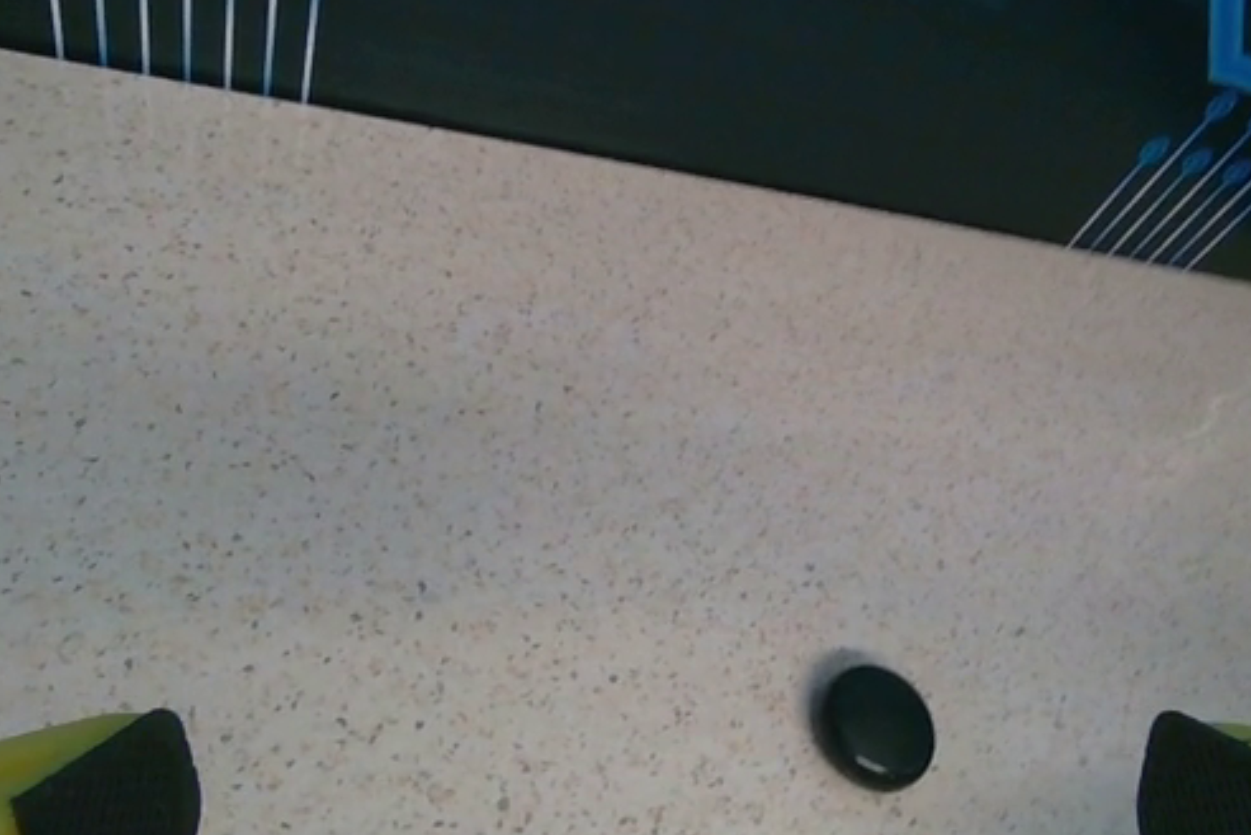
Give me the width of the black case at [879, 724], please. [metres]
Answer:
roughly 0.050 metres
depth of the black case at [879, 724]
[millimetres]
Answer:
roughly 380 millimetres
